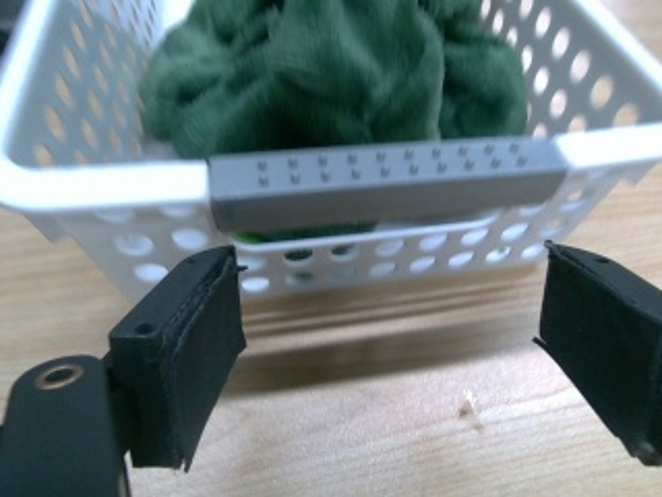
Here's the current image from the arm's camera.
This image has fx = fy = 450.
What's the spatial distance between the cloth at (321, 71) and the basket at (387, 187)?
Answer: approx. 0.042 metres
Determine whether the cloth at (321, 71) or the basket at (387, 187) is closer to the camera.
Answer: the basket
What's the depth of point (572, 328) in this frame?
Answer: approx. 0.089 metres
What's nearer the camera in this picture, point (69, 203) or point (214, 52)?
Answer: point (69, 203)
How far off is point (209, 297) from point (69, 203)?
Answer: approx. 0.036 metres
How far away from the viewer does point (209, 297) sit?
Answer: approx. 0.083 metres
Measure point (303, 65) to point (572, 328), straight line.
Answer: approx. 0.091 metres
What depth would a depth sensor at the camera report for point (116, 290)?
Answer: approx. 0.162 metres
